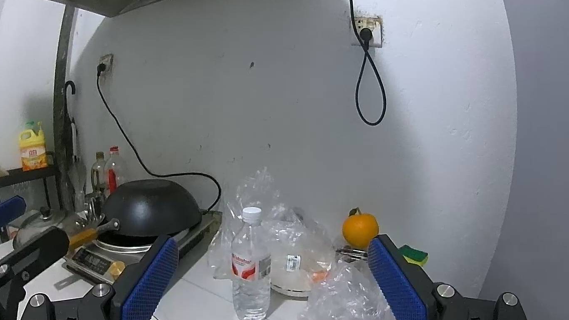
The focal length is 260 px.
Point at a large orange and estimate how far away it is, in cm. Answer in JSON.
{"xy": [360, 227], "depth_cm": 59.5}
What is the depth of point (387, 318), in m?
0.295
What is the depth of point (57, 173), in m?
0.903
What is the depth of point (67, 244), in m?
0.109
